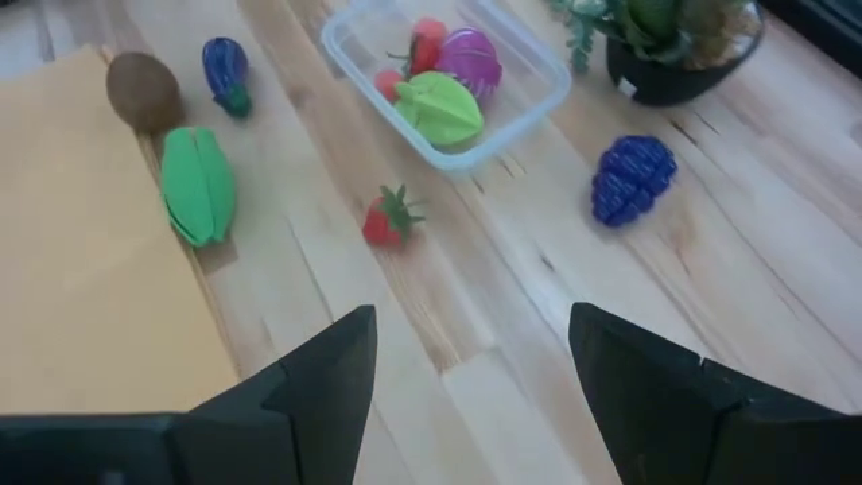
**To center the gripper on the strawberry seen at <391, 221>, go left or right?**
Left

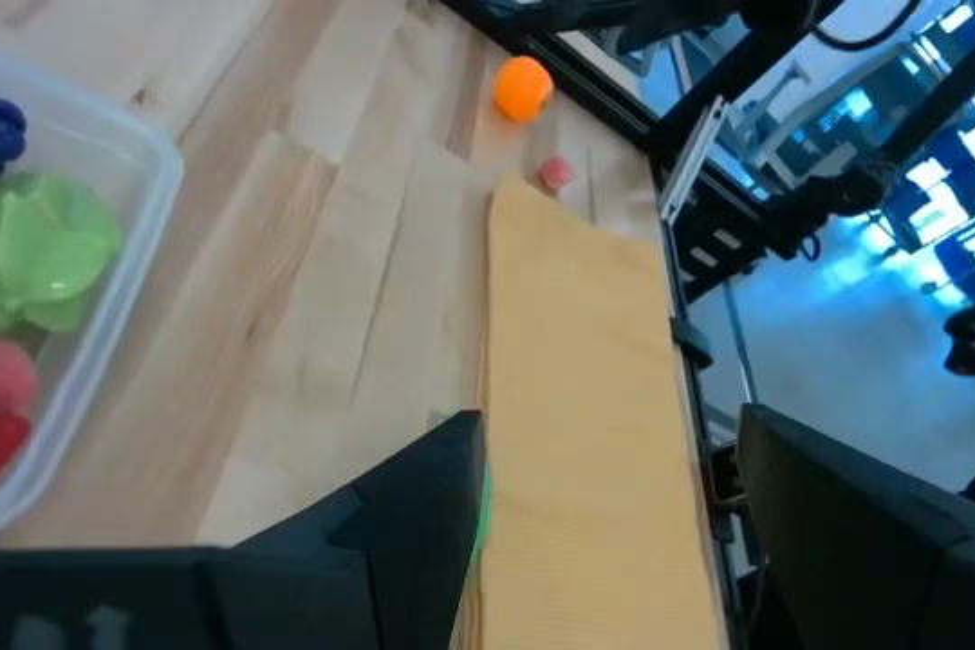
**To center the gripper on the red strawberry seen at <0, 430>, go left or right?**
Left

